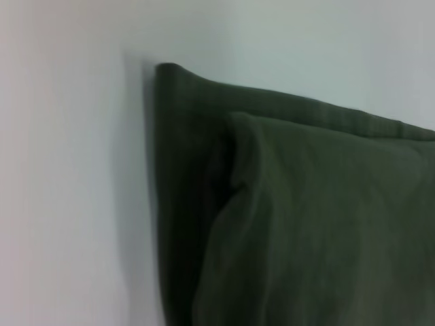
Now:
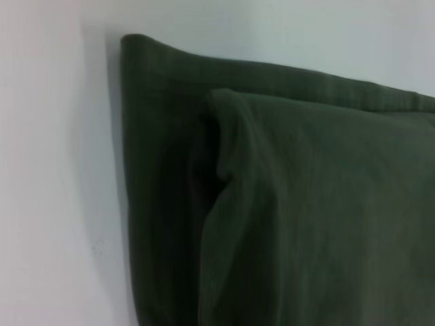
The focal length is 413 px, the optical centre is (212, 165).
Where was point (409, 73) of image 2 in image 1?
[394, 107]
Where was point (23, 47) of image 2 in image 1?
[78, 69]
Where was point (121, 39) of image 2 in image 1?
[155, 66]
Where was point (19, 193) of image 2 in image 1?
[69, 188]
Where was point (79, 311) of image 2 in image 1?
[111, 292]
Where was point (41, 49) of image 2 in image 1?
[91, 70]
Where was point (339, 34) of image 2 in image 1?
[333, 69]
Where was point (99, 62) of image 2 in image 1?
[136, 84]
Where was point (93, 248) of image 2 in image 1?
[124, 239]
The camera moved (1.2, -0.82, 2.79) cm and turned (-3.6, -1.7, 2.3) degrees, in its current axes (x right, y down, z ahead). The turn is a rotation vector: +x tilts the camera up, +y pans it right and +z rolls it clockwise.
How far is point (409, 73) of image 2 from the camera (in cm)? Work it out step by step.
Match in image 1: (394, 107)
Lens distortion: small
With the camera's turn undone = (394, 107) rotated by (3.6, 1.7, -2.3) degrees = (408, 72)
Shift in x = 408 − 409 = -1 px, too small to triangulate
Depth by eye ≈ 33.4 cm
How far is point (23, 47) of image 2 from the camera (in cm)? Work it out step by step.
Match in image 1: (78, 69)
Lens distortion: small
With the camera's turn undone = (78, 69) rotated by (3.6, 1.7, -2.3) degrees = (85, 48)
Shift in x = 85 − 23 = 62 px
Pixels from centre = 85 − 212 = -127 px
Depth = (focal length × move right − pixels from centre × move ahead) / shift = (413 × 1.2 − (-127) × 2.79) / 62 = (495.6 − (-354.33)) / 62 = 849.93 / 62 = 13.7 cm
